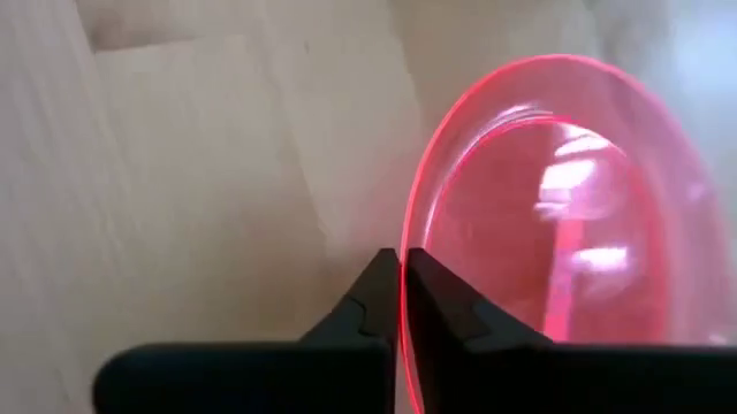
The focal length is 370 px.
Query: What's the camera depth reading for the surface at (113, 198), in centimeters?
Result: 10.1 cm
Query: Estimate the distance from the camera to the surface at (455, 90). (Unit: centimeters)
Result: 13.3 cm
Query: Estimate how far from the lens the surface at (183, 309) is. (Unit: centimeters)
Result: 10.4 cm
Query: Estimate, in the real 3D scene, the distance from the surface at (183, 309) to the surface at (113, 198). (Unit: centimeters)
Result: 3.6 cm
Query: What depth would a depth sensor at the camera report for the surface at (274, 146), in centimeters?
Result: 11.4 cm
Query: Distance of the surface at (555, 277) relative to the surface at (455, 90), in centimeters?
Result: 7.8 cm
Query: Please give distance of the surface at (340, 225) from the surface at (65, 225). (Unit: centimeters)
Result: 7.4 cm
